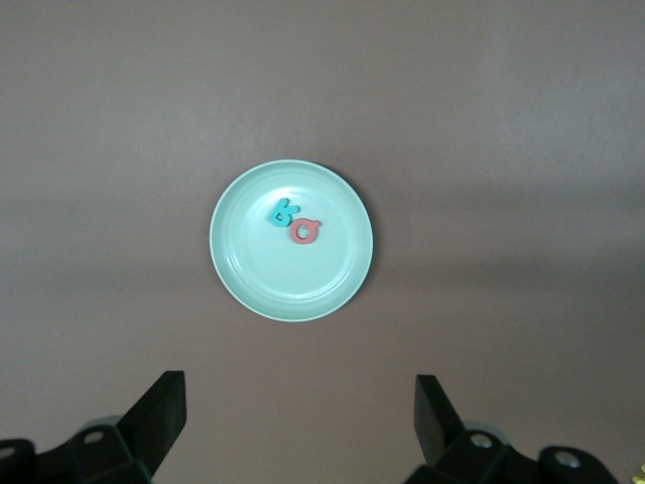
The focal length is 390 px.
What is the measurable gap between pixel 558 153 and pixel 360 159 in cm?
23.3

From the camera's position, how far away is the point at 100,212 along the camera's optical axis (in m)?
0.507

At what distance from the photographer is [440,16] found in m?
0.436

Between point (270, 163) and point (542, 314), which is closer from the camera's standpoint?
point (270, 163)

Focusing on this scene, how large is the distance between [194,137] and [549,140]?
16.76 inches

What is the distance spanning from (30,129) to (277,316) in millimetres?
393

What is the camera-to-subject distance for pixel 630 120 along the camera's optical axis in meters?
0.444

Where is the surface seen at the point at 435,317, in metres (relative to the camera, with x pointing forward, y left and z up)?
(0.505, -0.143, -0.092)

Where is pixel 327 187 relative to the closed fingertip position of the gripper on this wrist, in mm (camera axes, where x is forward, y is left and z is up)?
(307, -12, 134)

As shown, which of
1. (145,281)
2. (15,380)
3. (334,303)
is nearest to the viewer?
(334,303)

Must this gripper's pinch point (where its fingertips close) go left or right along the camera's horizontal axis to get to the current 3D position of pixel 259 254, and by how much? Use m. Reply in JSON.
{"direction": "left", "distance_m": 0.074}

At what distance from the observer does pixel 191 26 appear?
0.456m

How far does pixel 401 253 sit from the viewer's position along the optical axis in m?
0.491

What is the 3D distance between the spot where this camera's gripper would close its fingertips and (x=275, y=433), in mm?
446

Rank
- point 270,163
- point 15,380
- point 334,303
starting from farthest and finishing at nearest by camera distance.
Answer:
point 15,380, point 334,303, point 270,163

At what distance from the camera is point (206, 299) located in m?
0.522

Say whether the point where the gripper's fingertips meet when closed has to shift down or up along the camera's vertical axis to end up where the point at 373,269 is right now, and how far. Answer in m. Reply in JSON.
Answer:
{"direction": "up", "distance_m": 0.033}

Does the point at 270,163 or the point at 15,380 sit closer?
the point at 270,163

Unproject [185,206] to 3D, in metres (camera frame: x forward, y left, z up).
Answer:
(0.498, 0.178, 0.051)

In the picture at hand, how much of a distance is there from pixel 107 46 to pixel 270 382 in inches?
18.65

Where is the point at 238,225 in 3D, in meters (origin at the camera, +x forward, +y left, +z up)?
(0.489, 0.109, 0.026)

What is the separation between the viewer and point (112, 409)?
566 mm

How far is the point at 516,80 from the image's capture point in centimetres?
44.4

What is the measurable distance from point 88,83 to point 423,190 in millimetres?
432

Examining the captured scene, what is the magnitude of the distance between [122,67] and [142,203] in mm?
165

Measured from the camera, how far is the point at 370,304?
50.7 cm

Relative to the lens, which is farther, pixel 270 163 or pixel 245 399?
pixel 245 399
